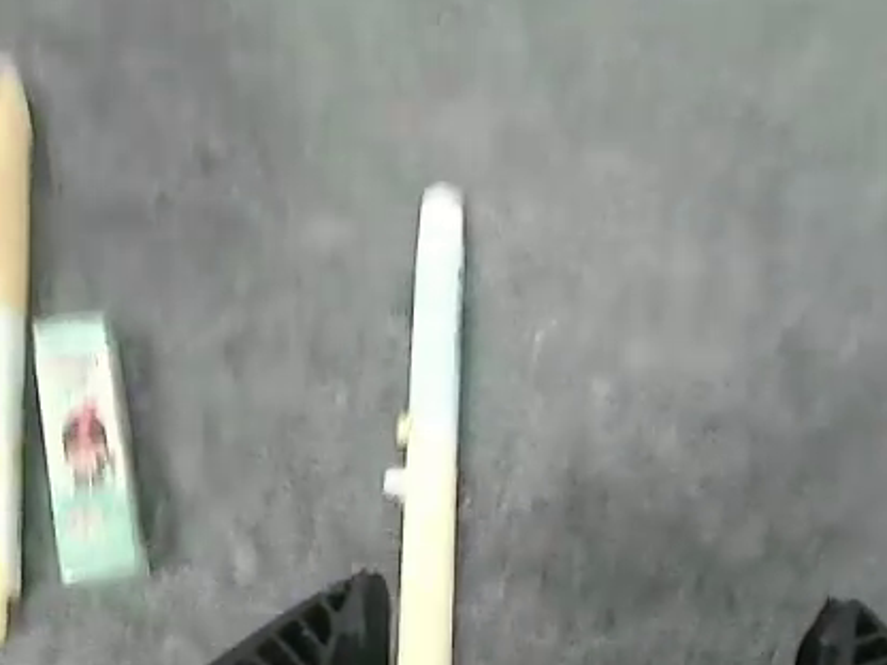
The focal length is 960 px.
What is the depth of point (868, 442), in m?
0.26
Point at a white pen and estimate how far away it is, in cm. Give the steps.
Pixel: (427, 476)
Edges: (384, 480), (457, 482)
Apparent span = sqrt((457 - 384)^2 + (482 - 480)^2) = 73 px
True span ≈ 1.8 cm
Depth = focal length * true span / apparent span = 960 * 1.8 / 73 = 23.7 cm
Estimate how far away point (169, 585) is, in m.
0.23
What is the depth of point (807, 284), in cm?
27.0
